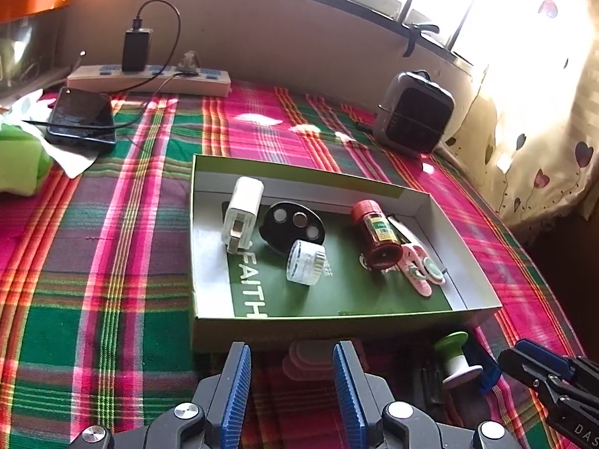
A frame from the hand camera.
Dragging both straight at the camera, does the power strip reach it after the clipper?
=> yes
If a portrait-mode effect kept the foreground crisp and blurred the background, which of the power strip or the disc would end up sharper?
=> the disc
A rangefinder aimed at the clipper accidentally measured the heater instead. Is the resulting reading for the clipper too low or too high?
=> too high
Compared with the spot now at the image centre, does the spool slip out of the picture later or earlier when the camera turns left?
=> earlier
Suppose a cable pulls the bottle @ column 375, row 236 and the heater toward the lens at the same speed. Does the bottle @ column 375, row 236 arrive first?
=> yes
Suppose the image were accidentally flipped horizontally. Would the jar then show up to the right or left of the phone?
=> left
